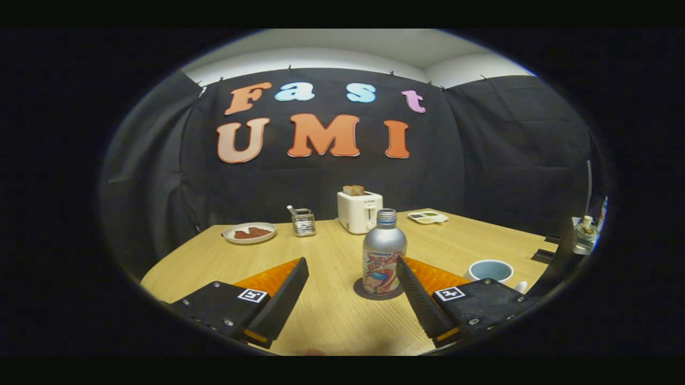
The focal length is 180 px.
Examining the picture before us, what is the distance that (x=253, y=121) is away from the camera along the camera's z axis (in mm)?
654

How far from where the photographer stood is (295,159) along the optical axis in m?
0.725

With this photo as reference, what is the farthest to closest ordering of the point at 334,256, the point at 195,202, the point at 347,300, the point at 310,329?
the point at 195,202 → the point at 334,256 → the point at 347,300 → the point at 310,329

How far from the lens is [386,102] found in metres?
0.750

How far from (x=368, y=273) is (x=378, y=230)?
79 mm

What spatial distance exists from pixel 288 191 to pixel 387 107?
0.676m

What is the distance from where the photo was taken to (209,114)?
577 millimetres

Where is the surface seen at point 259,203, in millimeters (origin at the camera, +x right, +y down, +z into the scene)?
(-387, 23, 725)

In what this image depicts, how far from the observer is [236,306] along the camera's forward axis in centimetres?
6.2

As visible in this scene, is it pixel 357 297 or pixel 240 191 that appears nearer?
pixel 357 297

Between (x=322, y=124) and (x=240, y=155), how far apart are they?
0.413 meters

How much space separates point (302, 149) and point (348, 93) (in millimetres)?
398

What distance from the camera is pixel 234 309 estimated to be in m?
0.059

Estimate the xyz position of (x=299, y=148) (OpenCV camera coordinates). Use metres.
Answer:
(-0.200, -0.255, 0.720)

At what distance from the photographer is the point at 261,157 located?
27.20 inches

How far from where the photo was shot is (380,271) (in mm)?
229

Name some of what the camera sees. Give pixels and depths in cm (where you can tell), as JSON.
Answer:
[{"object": "dark coaster", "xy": [366, 295]}, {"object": "cup", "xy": [490, 270]}, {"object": "desk", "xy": [332, 315], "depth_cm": 20.6}]

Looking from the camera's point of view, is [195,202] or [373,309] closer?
[373,309]
